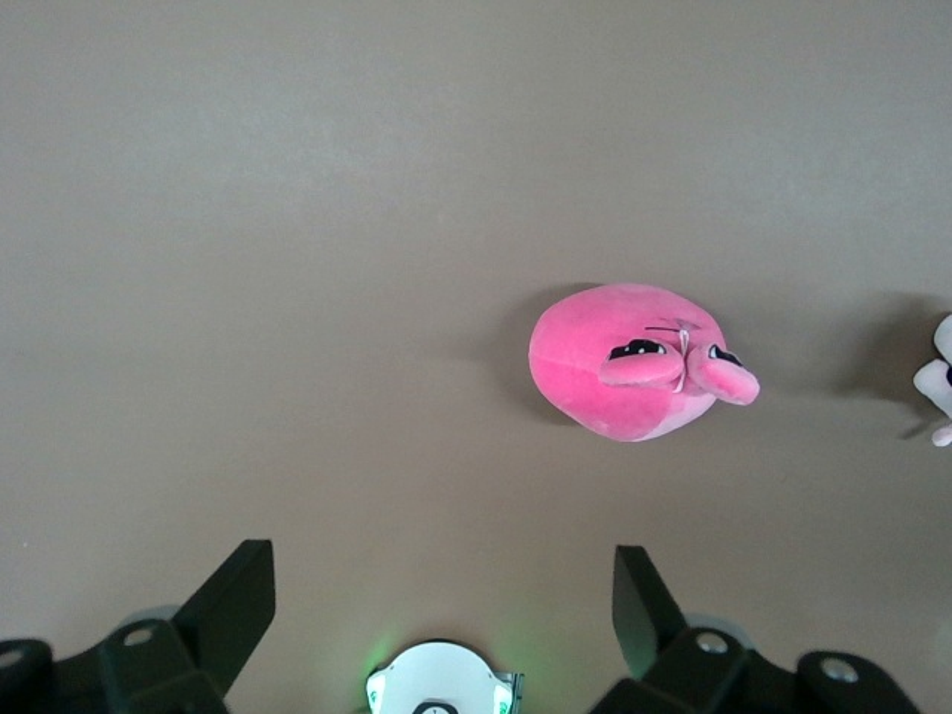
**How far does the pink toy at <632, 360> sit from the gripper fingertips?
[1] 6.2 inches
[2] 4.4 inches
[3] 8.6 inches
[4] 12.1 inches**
4

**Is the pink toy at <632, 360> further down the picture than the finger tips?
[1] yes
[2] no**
2

